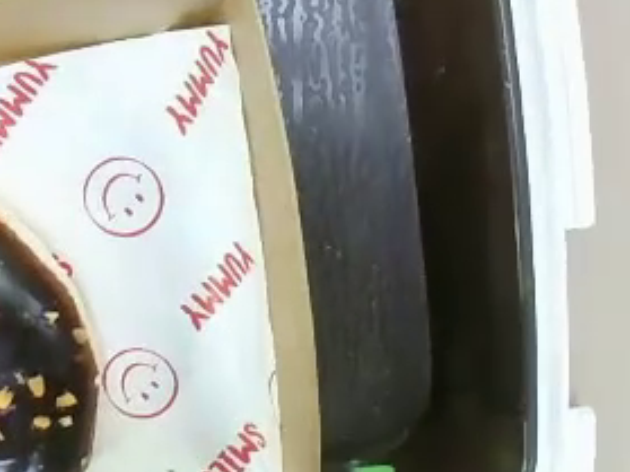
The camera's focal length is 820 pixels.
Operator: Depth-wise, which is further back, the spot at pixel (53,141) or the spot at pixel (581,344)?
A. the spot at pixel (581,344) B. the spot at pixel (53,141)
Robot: A.
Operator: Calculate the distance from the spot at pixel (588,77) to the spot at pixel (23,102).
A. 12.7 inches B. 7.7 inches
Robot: A.
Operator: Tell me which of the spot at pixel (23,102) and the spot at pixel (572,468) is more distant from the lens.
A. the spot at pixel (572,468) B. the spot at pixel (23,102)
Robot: A.
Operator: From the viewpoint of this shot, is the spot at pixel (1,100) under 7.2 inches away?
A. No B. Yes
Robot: B.
